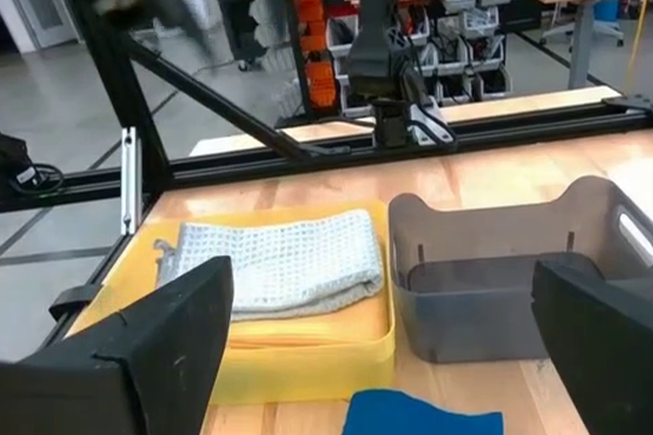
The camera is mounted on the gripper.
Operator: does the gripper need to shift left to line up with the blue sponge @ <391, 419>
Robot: No.
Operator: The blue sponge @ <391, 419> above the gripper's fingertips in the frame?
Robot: No.
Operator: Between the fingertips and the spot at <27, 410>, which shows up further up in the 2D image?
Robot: The fingertips are further up in the 2D image.
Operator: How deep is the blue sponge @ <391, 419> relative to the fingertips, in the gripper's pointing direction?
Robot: That'd be 0.131 m.
